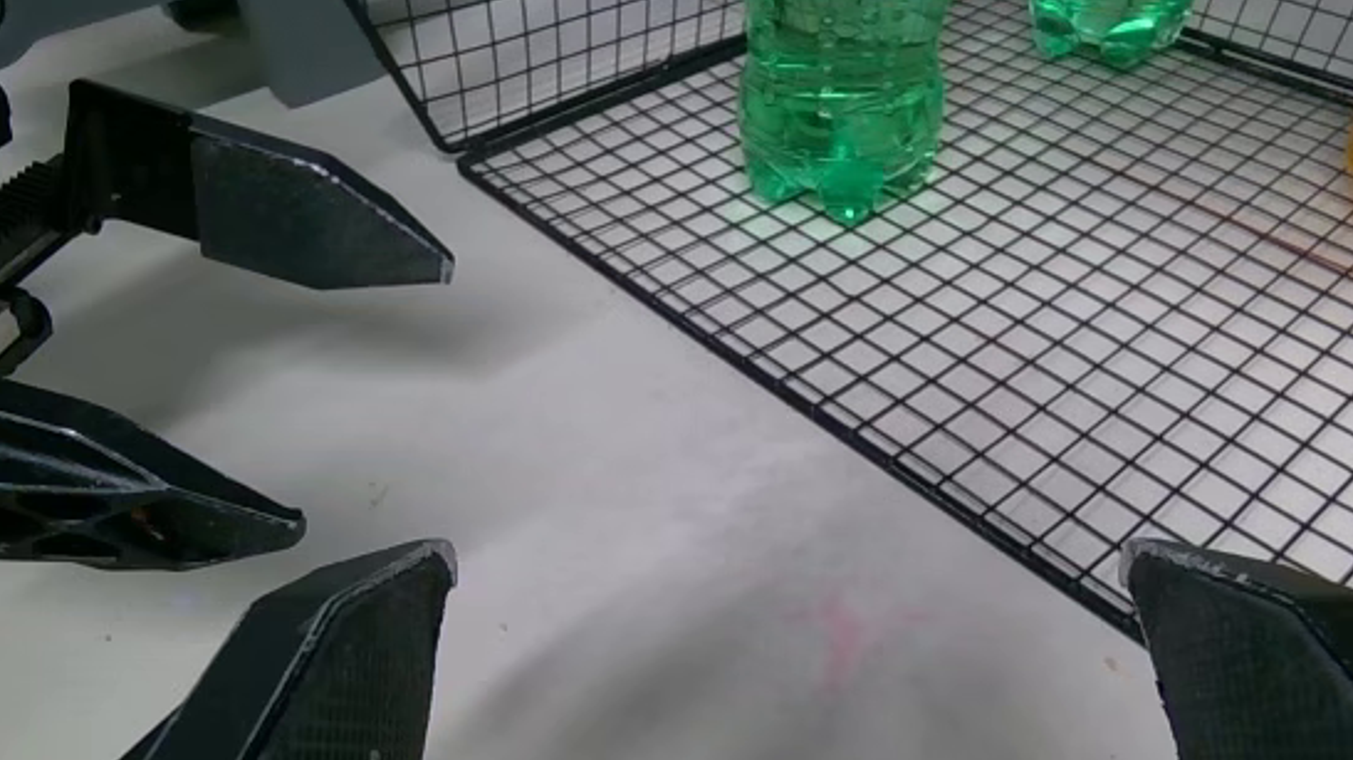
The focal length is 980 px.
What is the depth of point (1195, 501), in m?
0.22
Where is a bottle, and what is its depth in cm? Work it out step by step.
Location: (842, 77)
Edge pixels: (743, 76), (941, 76)
Size in the image = 941 - 743 = 198 px
Real size ≈ 5.9 cm
Depth = focal length × real size / size in the image = 980 × 5.9 / 198 = 29.2 cm
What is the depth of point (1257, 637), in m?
0.08
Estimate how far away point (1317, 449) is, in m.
0.23
